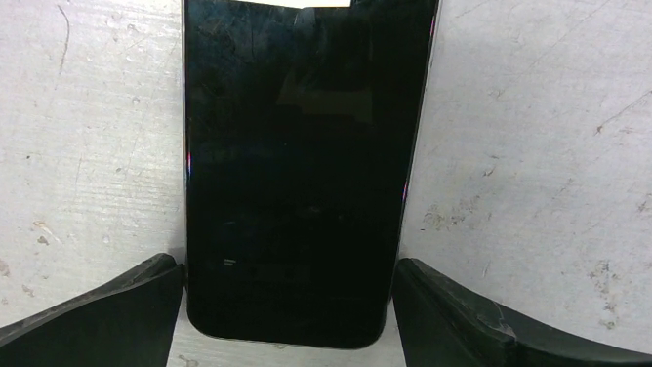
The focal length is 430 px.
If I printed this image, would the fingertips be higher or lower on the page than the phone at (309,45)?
lower

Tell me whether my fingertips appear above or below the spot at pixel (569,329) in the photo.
above

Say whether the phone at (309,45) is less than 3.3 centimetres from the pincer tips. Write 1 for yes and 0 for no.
0

